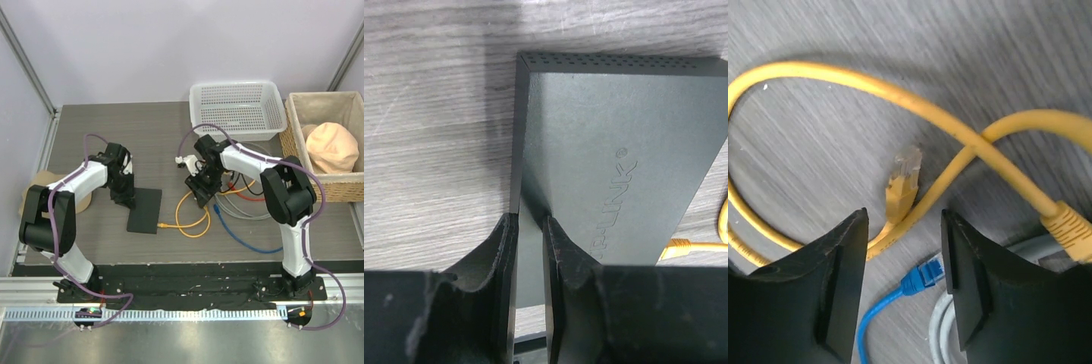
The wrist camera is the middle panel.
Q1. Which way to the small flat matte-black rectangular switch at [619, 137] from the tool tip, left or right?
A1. right

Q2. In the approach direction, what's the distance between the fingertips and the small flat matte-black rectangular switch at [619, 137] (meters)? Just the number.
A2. 0.012

